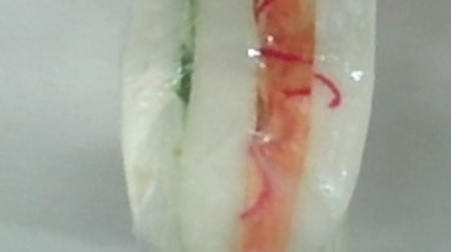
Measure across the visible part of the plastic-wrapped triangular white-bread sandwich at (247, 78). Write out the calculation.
Physical span: about 4.6 cm
Endpoints: (122, 75), (370, 82)
Span in pixels = sqrt((370 - 122)^2 + (82 - 75)^2) = 248 px
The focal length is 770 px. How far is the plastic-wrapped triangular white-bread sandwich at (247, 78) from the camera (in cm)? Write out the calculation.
Depth = focal length * physical span / span in pixels = 770 * 4.6 / 248 = 14.3 cm
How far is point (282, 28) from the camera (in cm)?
14.0
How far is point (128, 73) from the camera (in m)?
0.141
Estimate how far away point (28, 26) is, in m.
0.256
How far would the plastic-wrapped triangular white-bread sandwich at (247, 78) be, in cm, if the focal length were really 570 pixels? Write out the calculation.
Depth = focal length * physical span / span in pixels = 570 * 4.6 / 248 = 10.6 cm
